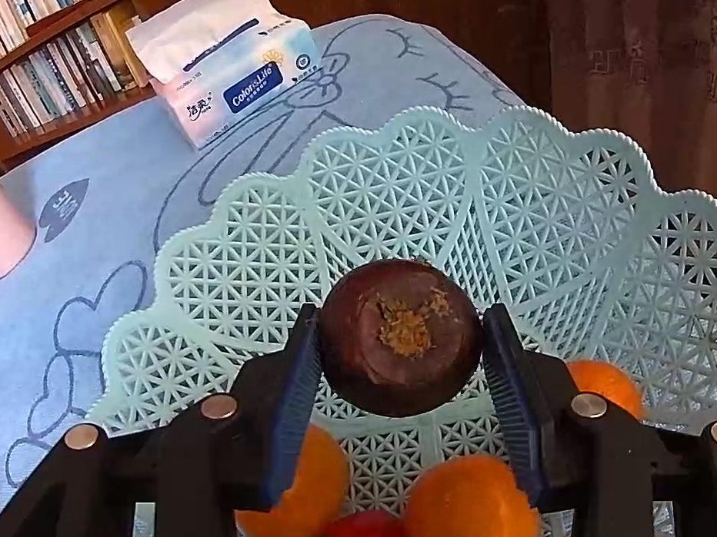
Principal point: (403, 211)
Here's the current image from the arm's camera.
Estimate the camera-relative 3D coordinates of the tissue pack. Units: cm. Axes: x forward, y right, z down.

33.8, -14.1, -11.2

